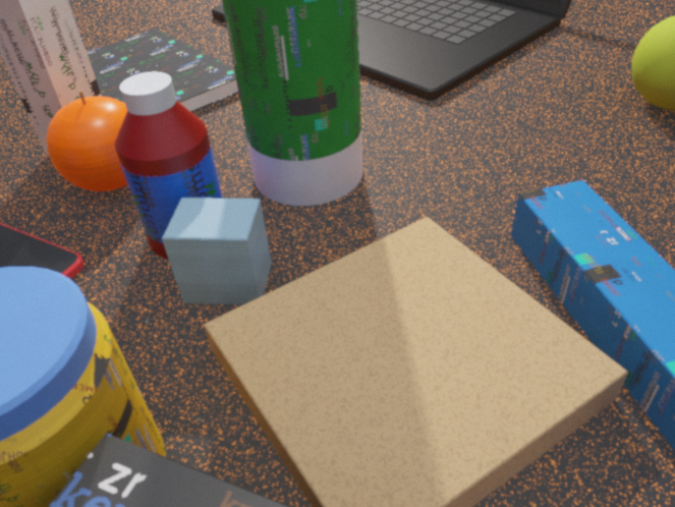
(1) Estimate the distance from the camera to the spot at (663, 394). (in metres) No need to be exact.
Solution: 0.28 m
(2) How far back is the bottle at (162, 154) relative to the jar at (23, 399), as seen by the camera in metres? No need to be exact.
Solution: 0.16 m
(3) the depth at the block at (218, 250) in metres? No need to be exact.
Solution: 0.34 m
(4) Does the laptop at (454, 12) lie farther from the camera than the spot at (60, 444)? Yes or no?
Solution: Yes
(5) Give me the range from the camera to the spot at (306, 355). (in metres) No need to be exact.
Solution: 0.31 m
